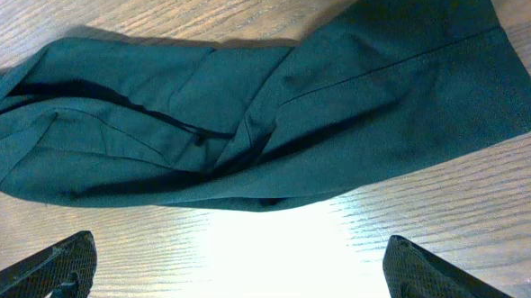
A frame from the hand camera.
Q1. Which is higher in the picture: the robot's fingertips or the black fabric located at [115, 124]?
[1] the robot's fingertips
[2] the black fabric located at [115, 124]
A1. 2

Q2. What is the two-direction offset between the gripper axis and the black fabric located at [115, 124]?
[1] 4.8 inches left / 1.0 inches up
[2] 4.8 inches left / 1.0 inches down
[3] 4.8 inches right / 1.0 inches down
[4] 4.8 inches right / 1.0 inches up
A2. 2

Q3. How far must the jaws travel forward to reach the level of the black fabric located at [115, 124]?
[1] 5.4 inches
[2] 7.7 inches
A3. 2

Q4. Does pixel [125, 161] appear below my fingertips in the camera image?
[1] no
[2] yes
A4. 1

